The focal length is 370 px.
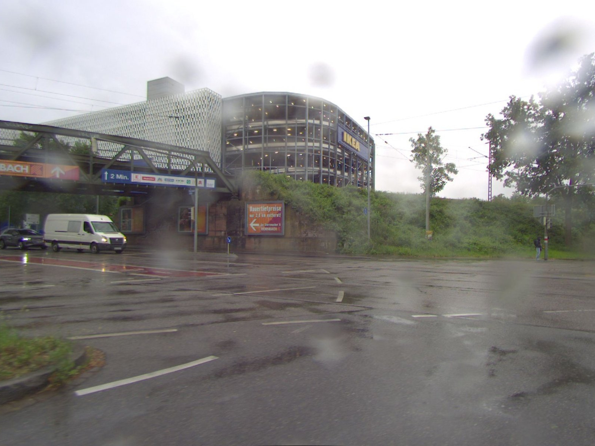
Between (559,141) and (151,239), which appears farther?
(559,141)

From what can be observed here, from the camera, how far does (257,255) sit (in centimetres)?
3181

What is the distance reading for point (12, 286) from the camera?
991 centimetres

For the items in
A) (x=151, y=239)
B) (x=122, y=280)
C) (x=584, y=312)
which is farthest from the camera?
(x=151, y=239)

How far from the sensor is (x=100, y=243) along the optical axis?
23.9 metres

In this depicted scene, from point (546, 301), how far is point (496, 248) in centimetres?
2571

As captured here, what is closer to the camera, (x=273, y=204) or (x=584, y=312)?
(x=584, y=312)

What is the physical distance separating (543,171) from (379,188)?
66.3ft

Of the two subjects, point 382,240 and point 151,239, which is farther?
point 151,239

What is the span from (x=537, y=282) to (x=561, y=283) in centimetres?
67

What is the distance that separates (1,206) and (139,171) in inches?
1913

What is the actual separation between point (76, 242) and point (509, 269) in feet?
84.5

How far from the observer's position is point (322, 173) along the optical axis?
7835cm

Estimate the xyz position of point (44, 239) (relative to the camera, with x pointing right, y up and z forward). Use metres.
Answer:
(-18.15, -1.14, 26.51)

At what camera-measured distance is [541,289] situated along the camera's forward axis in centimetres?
998

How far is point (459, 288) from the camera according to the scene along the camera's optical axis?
9.90 metres

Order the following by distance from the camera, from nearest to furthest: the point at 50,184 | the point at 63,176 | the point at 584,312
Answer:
the point at 584,312 < the point at 63,176 < the point at 50,184

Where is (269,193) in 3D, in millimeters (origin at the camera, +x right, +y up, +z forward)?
(-2442, 2398, 31516)

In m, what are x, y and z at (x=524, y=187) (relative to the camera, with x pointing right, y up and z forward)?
(30.37, 4.55, 48.54)

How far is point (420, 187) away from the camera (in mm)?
37237

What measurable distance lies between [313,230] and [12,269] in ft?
64.9

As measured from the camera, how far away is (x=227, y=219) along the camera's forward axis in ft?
110

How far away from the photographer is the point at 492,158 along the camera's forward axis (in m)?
47.3
